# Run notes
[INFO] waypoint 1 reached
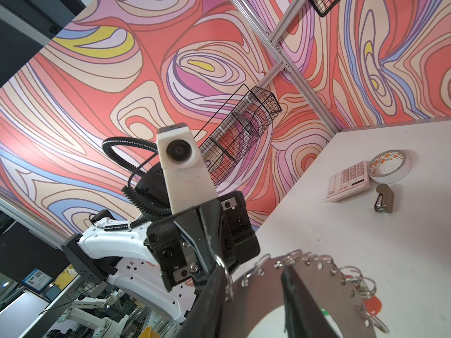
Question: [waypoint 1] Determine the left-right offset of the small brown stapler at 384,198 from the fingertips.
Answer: right: 29.6cm

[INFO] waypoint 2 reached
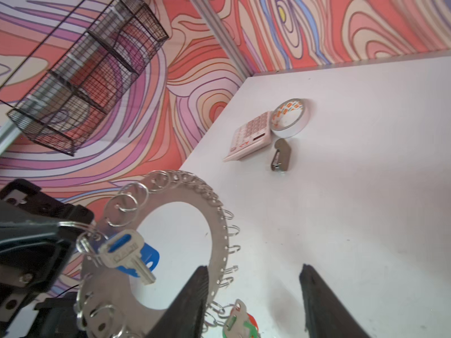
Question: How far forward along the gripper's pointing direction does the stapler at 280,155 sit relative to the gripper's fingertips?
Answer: 27.9cm

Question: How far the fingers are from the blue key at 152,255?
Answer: 8.9cm

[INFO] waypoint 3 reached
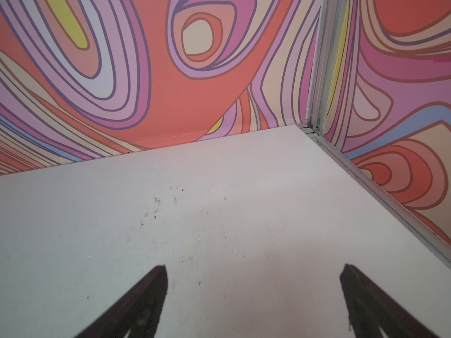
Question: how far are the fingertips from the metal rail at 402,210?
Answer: 30.7cm

